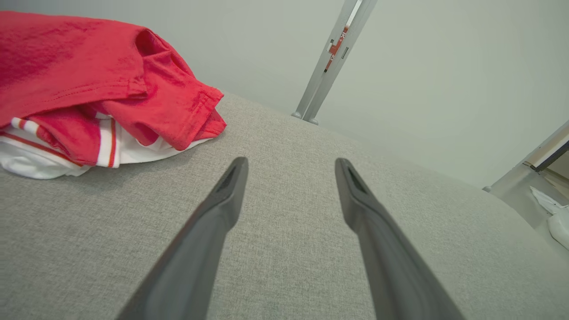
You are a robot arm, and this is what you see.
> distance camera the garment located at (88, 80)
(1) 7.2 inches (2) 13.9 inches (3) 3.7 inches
1
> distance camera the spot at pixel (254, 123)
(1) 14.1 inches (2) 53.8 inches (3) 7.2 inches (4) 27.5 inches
1
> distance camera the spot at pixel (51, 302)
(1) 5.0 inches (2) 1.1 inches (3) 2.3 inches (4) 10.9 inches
1
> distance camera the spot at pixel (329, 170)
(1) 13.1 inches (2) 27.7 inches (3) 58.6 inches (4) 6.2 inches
1
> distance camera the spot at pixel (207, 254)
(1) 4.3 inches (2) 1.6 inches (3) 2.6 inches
3
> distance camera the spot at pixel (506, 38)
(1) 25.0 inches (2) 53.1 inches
1
